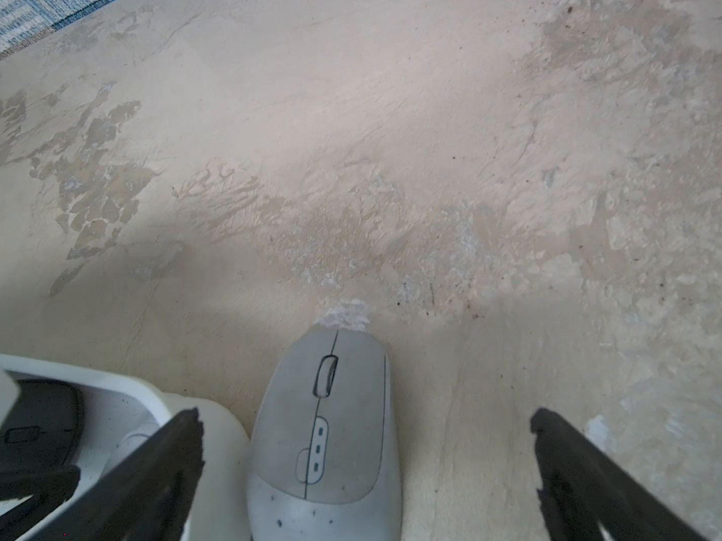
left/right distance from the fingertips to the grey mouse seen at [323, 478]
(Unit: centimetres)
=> 1.8cm left.
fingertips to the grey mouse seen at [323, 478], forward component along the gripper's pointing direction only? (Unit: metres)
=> About 0.019m.
